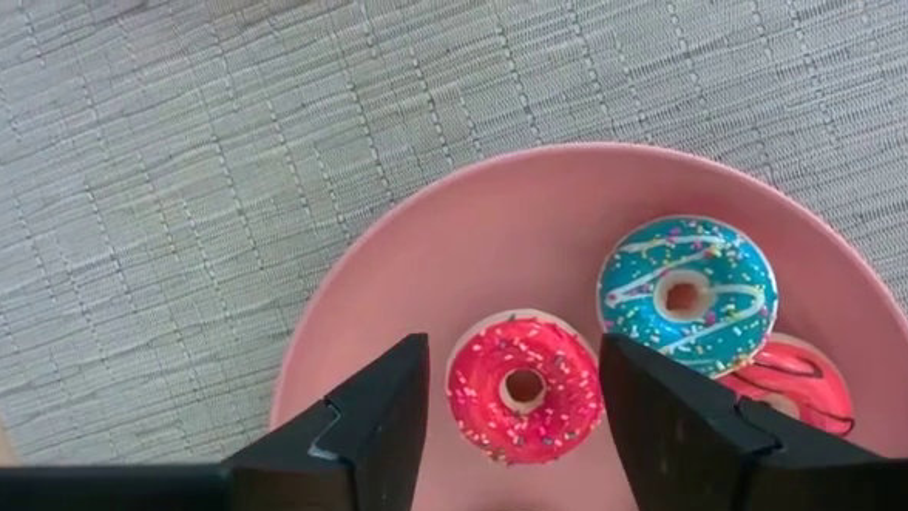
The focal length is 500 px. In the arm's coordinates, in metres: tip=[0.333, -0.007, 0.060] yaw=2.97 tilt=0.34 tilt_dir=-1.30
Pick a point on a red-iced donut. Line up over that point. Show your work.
Red-iced donut: at (522, 380)
Going straight down, the gripper lands at: (534, 332)
Gap right in the picture ≈ -0.004 m
Gap up in the picture ≈ -0.016 m
Picture right, in the arm's axes = (cos(yaw), sin(yaw)) = (cos(2.97), sin(2.97)) = (-0.985, 0.171)
Picture up, in the arm's axes = (-sin(yaw), cos(yaw)) = (-0.171, -0.985)
Move = gap right × picture right + gap up × picture up = -0.004 × (-0.985, 0.171) + (-0.016) × (-0.171, -0.985) = (0.007, 0.015) m
Target = tip + move = (0.333, -0.007) + (0.007, 0.015) = (0.340, 0.008) m
Length of the move = √(0.007² + 0.015²) = 0.017 m
Already lined up (within 0.02 m)? 0.017 < 0.02, so yes
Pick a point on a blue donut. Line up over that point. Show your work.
Blue donut: at (684, 252)
Going straight down, the gripper lands at: (534, 332)
Gap right in the picture ≈ 0.042 m
Gap up in the picture ≈ 0.023 m
Picture right, in the arm's axes = (cos(yaw), sin(yaw)) = (cos(2.97), sin(2.97)) = (-0.985, 0.171)
Picture up, in the arm's axes = (-sin(yaw), cos(yaw)) = (-0.171, -0.985)
Move = gap right × picture right + gap up × picture up = 0.042 × (-0.985, 0.171) + 0.023 × (-0.171, -0.985) = (-0.045, -0.015) m
Target = tip + move = (0.333, -0.007) + (-0.045, -0.015) = (0.288, -0.022) m
Length of the move = √((-0.045)² + (-0.015)²) = 0.047 m
Already lined up (within 0.02 m)? 0.047 ≥ 0.02, so no
